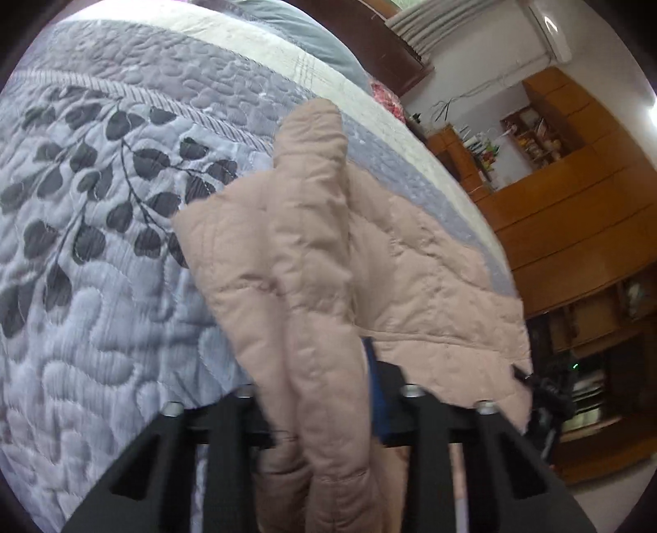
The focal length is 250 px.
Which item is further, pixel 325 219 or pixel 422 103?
pixel 422 103

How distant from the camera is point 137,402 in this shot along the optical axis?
0.076 metres

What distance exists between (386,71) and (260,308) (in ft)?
8.663

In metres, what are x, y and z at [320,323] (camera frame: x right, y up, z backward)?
(-0.003, -0.015, -0.087)

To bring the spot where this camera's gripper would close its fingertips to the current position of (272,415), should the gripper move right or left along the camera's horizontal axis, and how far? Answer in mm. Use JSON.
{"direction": "left", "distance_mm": 19}

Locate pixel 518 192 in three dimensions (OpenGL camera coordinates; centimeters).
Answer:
(161.3, 74.1, -160.3)

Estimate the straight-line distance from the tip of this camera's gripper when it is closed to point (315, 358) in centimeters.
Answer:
5.1

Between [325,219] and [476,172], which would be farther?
[476,172]

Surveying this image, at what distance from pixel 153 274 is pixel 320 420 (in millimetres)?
98

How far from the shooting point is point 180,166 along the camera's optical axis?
12.4 centimetres

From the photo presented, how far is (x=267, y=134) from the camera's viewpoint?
0.183 m

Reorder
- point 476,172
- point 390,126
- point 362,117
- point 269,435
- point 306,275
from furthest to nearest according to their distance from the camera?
point 476,172, point 390,126, point 362,117, point 306,275, point 269,435

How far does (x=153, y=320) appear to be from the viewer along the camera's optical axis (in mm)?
95

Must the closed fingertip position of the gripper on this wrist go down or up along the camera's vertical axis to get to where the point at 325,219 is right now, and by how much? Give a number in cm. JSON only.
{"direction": "up", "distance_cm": 5.9}

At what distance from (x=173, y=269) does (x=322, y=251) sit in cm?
7.6

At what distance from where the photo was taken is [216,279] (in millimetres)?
94

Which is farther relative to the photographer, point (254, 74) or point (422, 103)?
point (422, 103)

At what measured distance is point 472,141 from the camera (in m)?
2.212

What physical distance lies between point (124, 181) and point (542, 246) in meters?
2.161

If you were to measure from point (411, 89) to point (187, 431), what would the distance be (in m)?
2.934

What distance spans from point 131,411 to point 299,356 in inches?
3.24

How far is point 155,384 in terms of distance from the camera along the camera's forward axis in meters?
0.085

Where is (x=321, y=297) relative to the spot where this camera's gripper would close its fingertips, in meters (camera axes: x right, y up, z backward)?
(-0.002, 0.028, 0.040)

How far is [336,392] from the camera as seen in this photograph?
77 millimetres

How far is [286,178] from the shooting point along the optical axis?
0.102m

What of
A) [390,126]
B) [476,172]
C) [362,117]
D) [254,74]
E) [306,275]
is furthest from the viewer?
[476,172]

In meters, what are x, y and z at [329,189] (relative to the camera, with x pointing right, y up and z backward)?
(0.000, 0.039, -0.105)
